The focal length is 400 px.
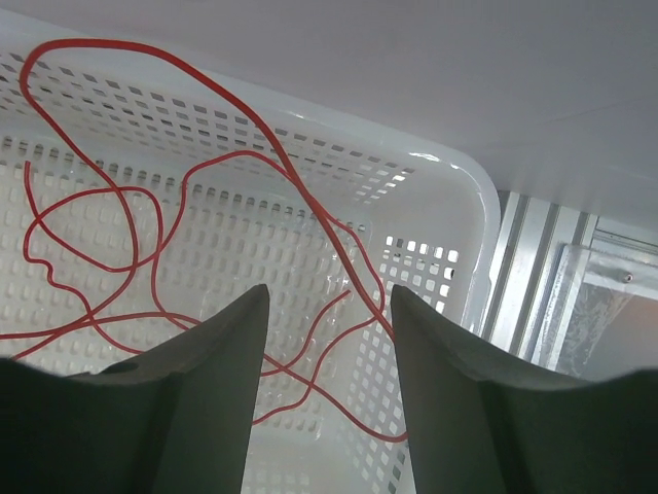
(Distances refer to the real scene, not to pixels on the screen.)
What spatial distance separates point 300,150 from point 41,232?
0.189 m

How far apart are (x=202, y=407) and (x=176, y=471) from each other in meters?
0.011

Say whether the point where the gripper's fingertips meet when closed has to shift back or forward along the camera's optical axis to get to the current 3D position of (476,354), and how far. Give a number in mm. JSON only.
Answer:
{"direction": "back", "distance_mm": 65}

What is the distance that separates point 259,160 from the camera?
25.1 cm

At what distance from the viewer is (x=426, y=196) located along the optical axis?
0.241 meters

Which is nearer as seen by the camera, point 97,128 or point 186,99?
point 186,99

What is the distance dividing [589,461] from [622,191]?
246 mm

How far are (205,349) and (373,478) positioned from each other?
0.219 meters

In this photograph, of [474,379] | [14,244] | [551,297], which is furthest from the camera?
[551,297]

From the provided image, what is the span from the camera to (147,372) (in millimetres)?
73

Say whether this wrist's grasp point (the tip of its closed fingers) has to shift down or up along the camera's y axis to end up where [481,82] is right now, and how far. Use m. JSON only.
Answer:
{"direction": "up", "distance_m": 0.075}

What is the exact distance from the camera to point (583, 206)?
308 millimetres

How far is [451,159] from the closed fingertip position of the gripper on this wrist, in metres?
0.111

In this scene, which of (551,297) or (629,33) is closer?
(629,33)

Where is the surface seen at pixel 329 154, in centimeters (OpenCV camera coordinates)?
(0.0, -5.4, 22.5)

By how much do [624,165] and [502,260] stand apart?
0.516ft

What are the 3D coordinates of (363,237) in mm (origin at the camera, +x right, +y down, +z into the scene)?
(25, -11, 308)

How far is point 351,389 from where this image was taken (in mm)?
301

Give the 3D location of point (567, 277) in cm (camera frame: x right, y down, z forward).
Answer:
(20.5, 2.2, 34.4)

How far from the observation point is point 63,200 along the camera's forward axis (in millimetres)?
267

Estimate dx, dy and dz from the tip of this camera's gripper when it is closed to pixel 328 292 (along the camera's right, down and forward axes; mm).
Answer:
(0, 14, 160)

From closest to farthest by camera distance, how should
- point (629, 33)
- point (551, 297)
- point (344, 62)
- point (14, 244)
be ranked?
point (629, 33) < point (344, 62) < point (14, 244) < point (551, 297)

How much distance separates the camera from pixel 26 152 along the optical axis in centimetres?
26.2

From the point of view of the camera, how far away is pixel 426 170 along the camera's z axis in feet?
0.712

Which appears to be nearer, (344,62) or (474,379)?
(474,379)

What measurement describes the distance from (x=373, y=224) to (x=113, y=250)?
0.187m

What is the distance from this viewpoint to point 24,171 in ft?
0.864
